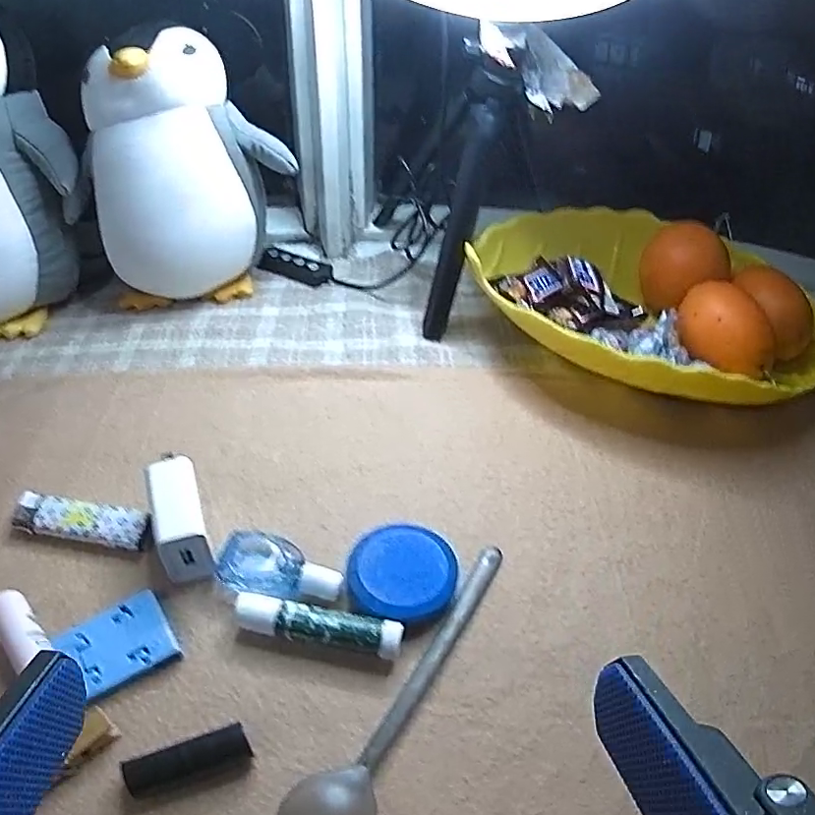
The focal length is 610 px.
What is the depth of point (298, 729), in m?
0.229
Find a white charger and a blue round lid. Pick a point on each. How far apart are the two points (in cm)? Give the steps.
White charger: pixel (177, 519), depth: about 26.0 cm
Blue round lid: pixel (400, 572), depth: about 26.2 cm
Offset in the image plane: about 10.0 cm
Depth offset = 26.2 - 26.0 = 0.2 cm
Distance = sqrt(offset in the image plane^2 + depth offset^2) = sqrt(10.0^2 + 0.2^2) = 10.0 cm
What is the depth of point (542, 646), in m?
0.248
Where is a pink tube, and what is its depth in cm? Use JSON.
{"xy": [15, 625], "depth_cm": 23.3}
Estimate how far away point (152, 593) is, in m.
0.274
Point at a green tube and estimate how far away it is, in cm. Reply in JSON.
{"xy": [320, 628], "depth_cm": 24.3}
